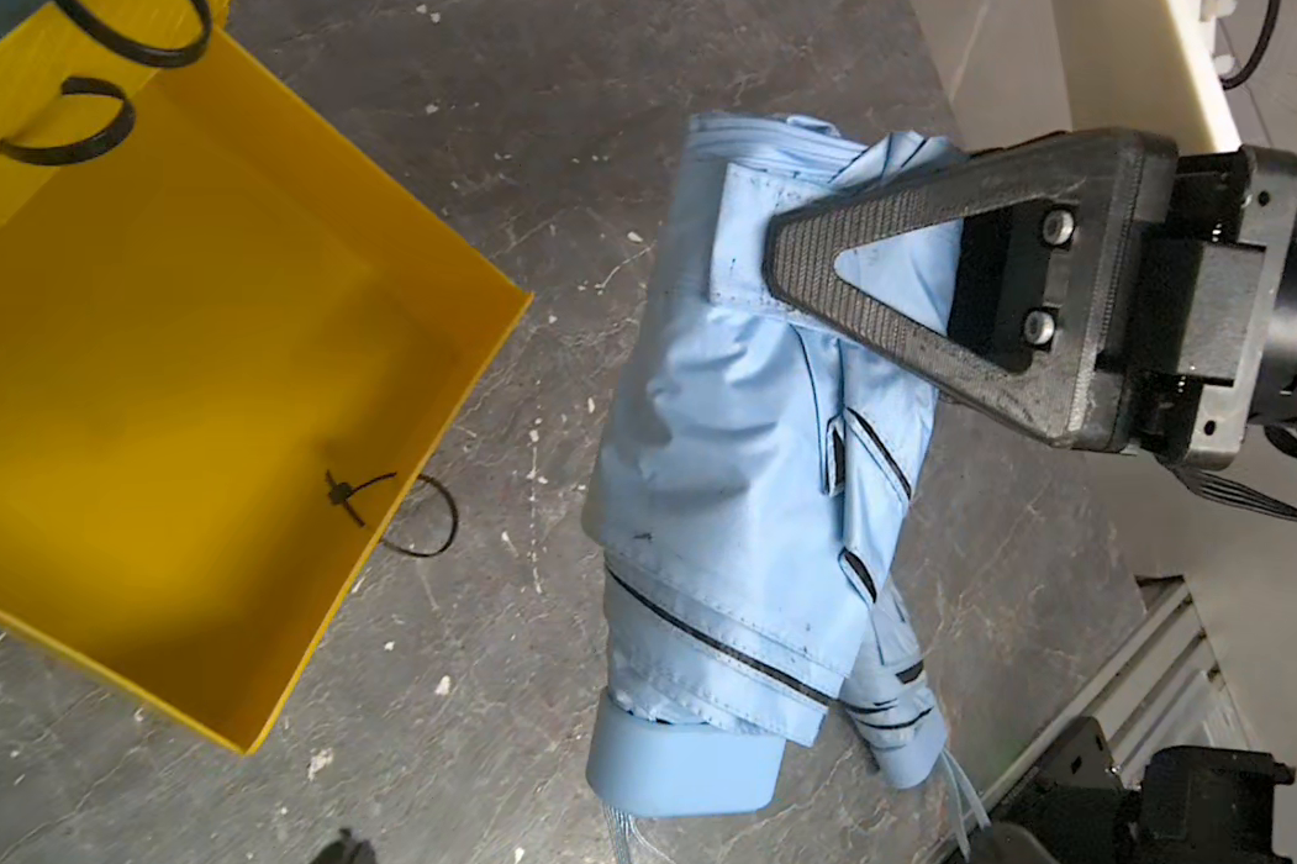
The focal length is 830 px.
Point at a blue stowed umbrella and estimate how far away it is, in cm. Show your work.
Pixel: (771, 430)
Opposite edges: (587, 530), (902, 521)
Size in the image = √((902 − 587)² + (530 − 521)²) = 315 px
Real size ≈ 7.7 cm
Distance = focal length × real size ÷ size in the image = 830 × 7.7 ÷ 315 = 20.3 cm
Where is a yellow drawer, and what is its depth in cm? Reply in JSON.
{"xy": [56, 378], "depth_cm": 29.1}
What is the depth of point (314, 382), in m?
0.34
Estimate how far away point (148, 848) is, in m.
0.27
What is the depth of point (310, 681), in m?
0.32
